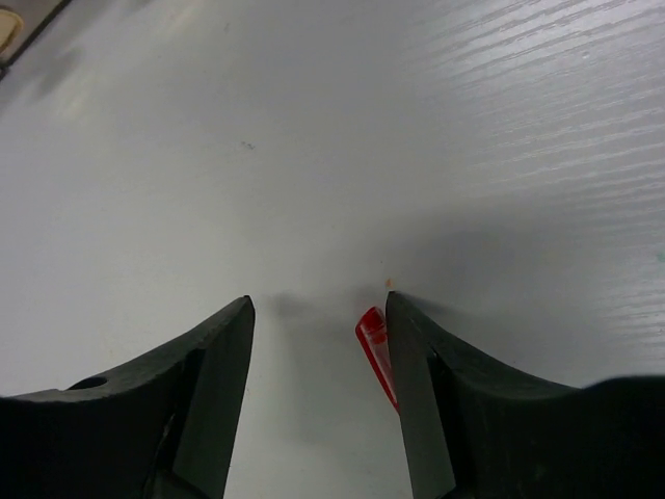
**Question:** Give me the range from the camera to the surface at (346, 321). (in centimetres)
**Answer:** Roughly 16.1 centimetres from the viewpoint.

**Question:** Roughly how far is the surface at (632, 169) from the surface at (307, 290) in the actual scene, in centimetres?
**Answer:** Approximately 11.3 centimetres.

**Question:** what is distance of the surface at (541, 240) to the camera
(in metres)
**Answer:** Somewhere near 0.126 metres.

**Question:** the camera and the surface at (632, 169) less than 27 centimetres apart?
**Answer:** yes

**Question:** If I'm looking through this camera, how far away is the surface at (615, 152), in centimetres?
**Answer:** 11.3 centimetres.

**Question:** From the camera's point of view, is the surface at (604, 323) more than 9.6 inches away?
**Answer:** no

